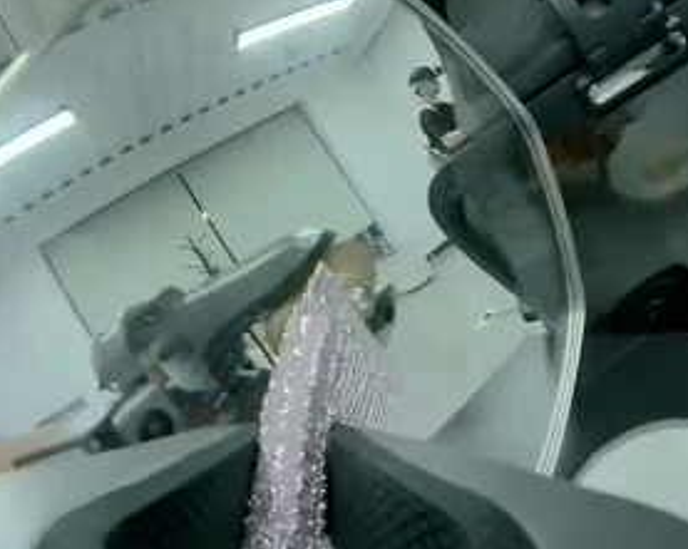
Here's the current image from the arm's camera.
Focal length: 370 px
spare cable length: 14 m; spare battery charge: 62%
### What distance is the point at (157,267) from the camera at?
12.3 ft.

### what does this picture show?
it shows a gripper pinching a glittery, silvery piece of material in a bright white room with some machinery around.

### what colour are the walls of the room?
the walls are white.

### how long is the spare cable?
14 m

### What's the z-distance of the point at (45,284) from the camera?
10.3 ft.

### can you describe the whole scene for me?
a dark gripper is holding a sparkly, pale pinkish-silver piece of fabric up close to the camera. behind it there's a tilted view of a white room with bright ceiling lights, a big framed panel on the wall and some grey and black equipment. a curved clear edge runs down the right side, and a figure with a dark top and dark headwear shows near the top.

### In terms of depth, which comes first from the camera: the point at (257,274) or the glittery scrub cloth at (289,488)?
The glittery scrub cloth at (289,488).

